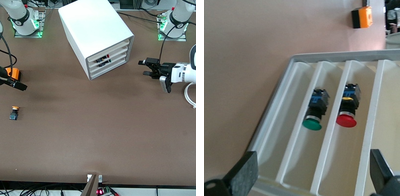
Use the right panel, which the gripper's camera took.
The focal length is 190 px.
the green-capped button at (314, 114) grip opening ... 3.7 centimetres
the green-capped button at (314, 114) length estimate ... 8.4 centimetres
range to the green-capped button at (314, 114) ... 36.0 centimetres
